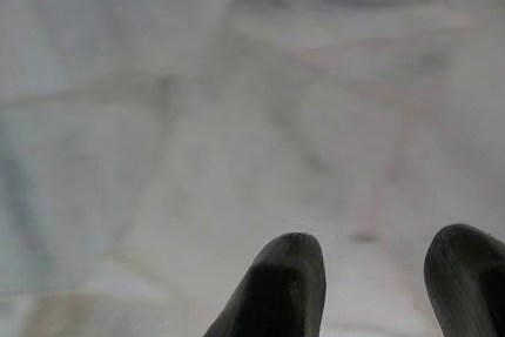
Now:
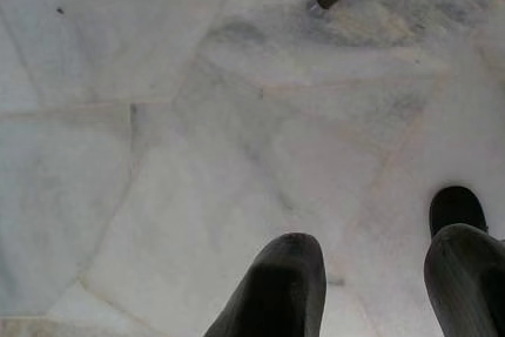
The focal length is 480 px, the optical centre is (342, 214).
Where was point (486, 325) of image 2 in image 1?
on the gripper
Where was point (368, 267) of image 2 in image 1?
[399, 222]
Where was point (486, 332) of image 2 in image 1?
on the gripper
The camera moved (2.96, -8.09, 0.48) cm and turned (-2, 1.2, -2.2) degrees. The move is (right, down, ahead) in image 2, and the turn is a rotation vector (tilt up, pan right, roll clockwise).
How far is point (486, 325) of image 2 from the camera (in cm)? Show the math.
Match in image 1: it moves with the camera, so can't triangulate
Depth ≈ 6.8 cm
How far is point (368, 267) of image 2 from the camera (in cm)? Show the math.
Match in image 1: (399, 222)
Lens distortion: small
Corrected for the turn = (399, 222) rotated by (2, -1.2, 2.2) degrees = (389, 207)
Shift in y = 207 - 267 = -60 px
Pixels from centre = 207 - 214 = -7 px
Depth = (focal length · move down - pixels from centre · move ahead) / shift = (480 · (-8.09) - (-7) · 0.48) / (-60) = (-3883.2 - (-3.36)) / (-60) = -3879.84 / (-60) = 64.7 cm
